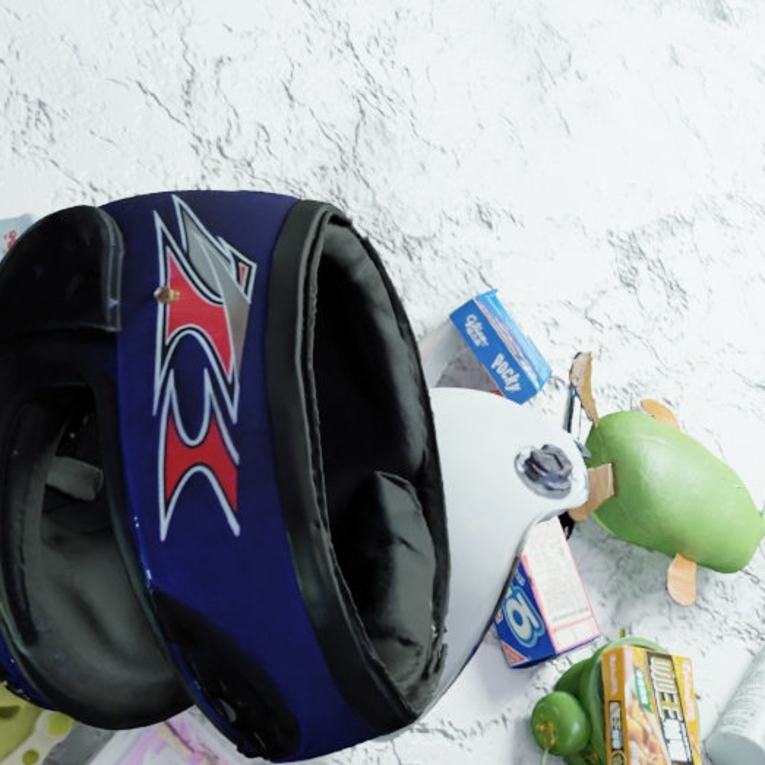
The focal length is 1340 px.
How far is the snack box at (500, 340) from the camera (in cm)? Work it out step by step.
Endpoints: (467, 301), (536, 395)
Actual size ≈ 8.9 cm
Apparent size = sqrt((536 - 467)^2 + (395 - 301)^2) = 117 px
Distance from the camera = focal length * actual size / apparent size = 1340 * 8.9 / 117 = 101.9 cm
